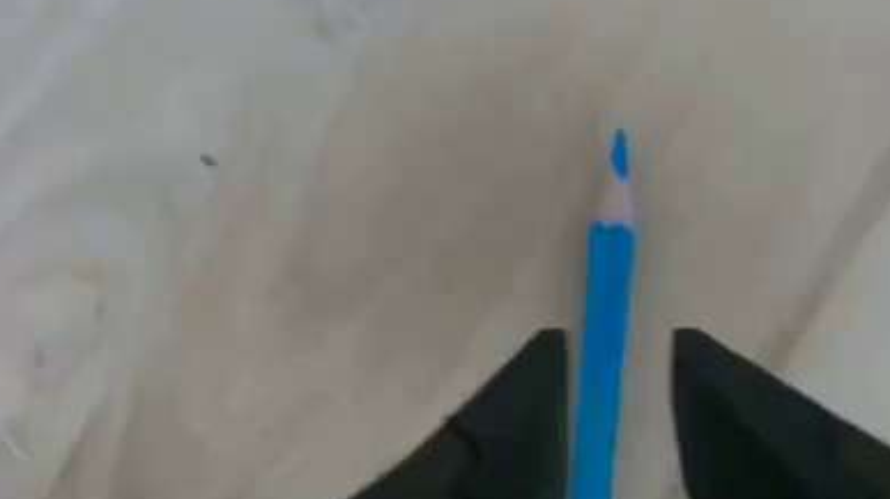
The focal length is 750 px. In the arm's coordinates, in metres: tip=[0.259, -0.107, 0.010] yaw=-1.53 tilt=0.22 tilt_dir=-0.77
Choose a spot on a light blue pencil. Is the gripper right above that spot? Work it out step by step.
Light blue pencil: at (605, 346)
Spot straight below the gripper: (601, 334)
Error right in the picture ≈ 0.001 m
Error up in the picture ≈ -0.003 m
Picture right, in the arm's axes = (cos(yaw), sin(yaw)) = (cos(-1.53), sin(-1.53)) = (0.041, -0.999)
Picture up, in the arm's axes = (-sin(yaw), cos(yaw)) = (0.999, 0.041)
Move = error right · picture right + error up · picture up = 0.001 · (0.041, -0.999) + (-0.003) · (0.999, 0.041) = (-0.003, -0.001) m
New position = tip + move = (0.259, -0.107) + (-0.003, -0.001) = (0.256, -0.108) m
Length of the move = √((-0.003)² + (-0.001)²) = 0.003 m
Lined up (within 0.02 m)? 0.003 < 0.02, so yes
